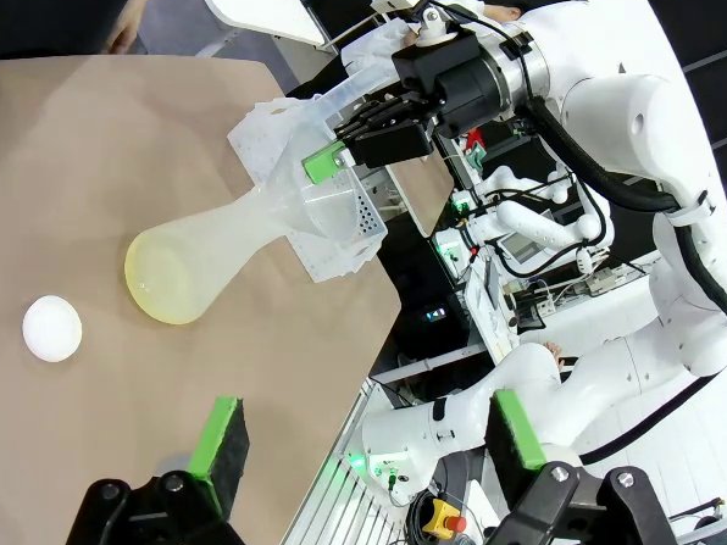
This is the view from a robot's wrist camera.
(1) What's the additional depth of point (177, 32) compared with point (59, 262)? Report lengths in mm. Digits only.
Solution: 1842
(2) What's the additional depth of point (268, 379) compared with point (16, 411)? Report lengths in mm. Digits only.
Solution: 264
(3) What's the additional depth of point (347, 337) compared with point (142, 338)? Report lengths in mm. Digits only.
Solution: 314
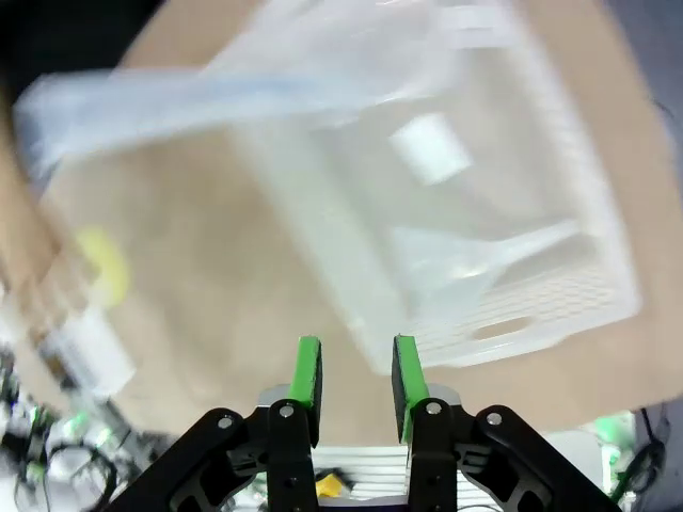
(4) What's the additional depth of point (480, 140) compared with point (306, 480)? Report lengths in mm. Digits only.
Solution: 196
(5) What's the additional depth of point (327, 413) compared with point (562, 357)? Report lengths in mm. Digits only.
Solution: 173
